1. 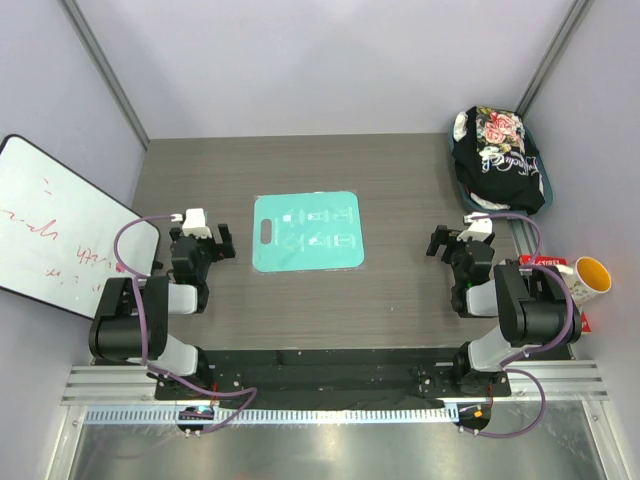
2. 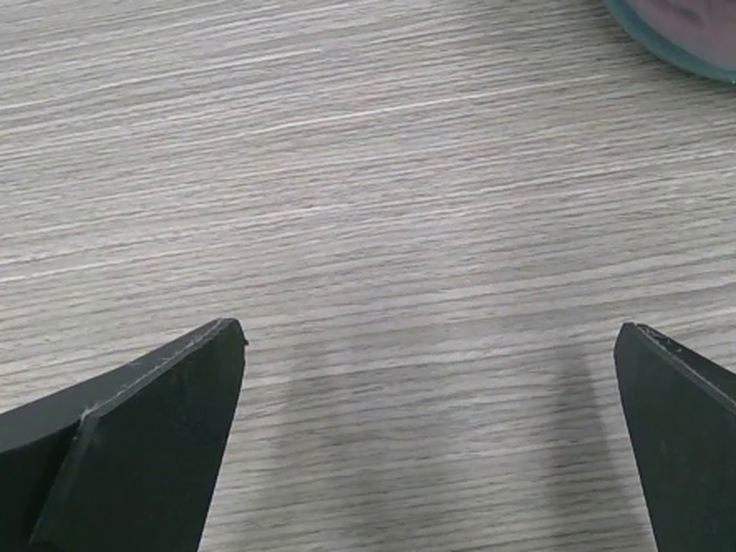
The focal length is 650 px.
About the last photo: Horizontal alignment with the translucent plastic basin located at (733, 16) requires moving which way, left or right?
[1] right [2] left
1
